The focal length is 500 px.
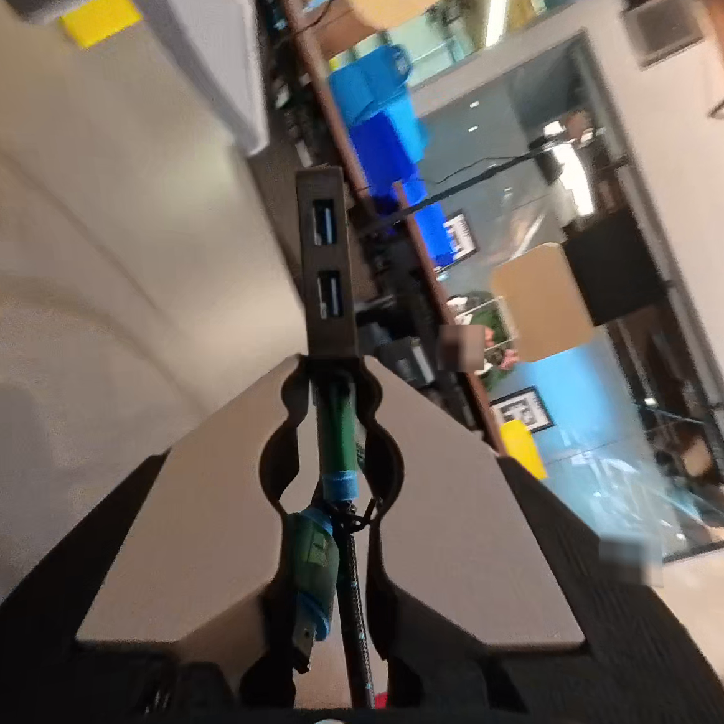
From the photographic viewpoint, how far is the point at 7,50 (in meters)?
0.211

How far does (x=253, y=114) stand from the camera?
0.373 ft

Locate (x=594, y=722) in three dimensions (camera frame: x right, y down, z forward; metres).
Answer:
(0.026, 0.041, 0.054)

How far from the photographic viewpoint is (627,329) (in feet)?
12.414

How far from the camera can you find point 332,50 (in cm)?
282.0

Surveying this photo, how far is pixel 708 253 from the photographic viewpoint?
360.2cm

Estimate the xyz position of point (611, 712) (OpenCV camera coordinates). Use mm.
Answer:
(28, 40, 55)

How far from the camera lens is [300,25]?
1.818m

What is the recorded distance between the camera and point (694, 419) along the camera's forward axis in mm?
3687

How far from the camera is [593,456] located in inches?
149.25

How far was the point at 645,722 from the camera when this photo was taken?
2.14 inches
